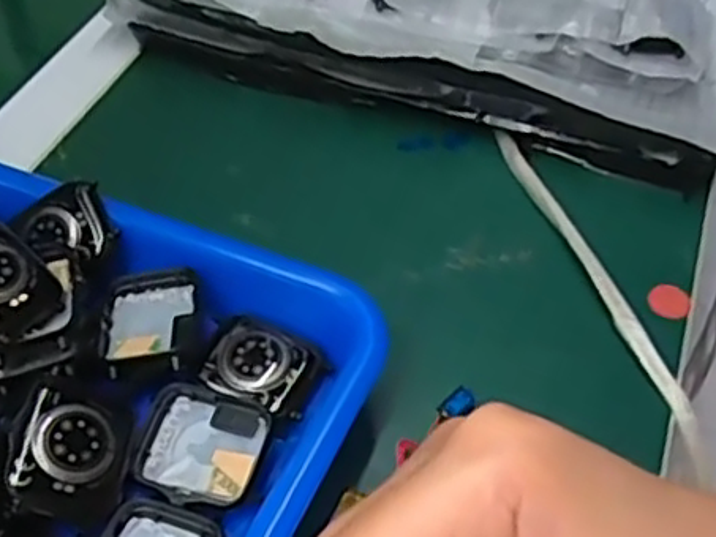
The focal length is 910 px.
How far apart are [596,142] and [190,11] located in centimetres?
20.5

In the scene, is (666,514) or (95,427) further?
(95,427)

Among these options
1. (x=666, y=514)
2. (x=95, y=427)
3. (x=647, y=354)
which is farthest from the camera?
(x=647, y=354)

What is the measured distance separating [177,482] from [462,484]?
141 millimetres

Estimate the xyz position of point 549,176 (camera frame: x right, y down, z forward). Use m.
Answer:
(0.086, -0.042, 0.411)

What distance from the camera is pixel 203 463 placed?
11.61 inches

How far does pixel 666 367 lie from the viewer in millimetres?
344

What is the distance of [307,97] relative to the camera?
45.0 centimetres

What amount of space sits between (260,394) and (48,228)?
0.10 meters

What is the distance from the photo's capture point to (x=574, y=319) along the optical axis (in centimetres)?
36.7

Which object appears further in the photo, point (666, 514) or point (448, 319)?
point (448, 319)

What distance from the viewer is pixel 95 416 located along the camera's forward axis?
284 millimetres

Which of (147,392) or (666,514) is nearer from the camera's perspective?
(666,514)

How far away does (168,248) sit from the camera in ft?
1.11

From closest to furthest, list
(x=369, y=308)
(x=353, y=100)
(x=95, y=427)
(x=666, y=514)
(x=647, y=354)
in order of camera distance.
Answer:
(x=666, y=514)
(x=95, y=427)
(x=369, y=308)
(x=647, y=354)
(x=353, y=100)

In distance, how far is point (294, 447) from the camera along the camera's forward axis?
0.30 metres

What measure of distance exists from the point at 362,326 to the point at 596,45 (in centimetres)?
16.9

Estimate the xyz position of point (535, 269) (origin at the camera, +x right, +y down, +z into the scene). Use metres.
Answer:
(0.074, 0.000, 0.382)

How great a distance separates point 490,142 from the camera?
42.5cm

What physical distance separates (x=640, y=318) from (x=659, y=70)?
0.11 m

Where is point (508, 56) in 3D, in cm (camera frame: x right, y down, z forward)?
(6.6, -9.4, 40.6)

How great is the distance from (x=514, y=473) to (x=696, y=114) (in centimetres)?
26.2

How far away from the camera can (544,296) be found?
1.226 ft
